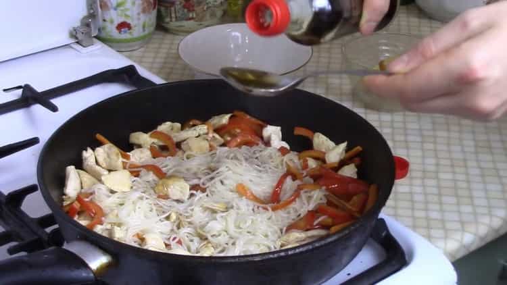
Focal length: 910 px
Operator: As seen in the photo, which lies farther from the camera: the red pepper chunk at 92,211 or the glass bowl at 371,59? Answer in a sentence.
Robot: Measured from the camera, the farther of the red pepper chunk at 92,211 and the glass bowl at 371,59 is the glass bowl.
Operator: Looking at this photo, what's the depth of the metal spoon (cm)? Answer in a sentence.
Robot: In this image, the depth of the metal spoon is roughly 61.1 cm.
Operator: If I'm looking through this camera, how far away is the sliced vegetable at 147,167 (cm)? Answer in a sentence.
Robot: The sliced vegetable at 147,167 has a depth from the camera of 72.0 cm.
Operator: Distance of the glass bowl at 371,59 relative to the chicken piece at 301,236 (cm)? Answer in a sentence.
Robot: The estimated distance from the glass bowl at 371,59 to the chicken piece at 301,236 is 33.3 cm.
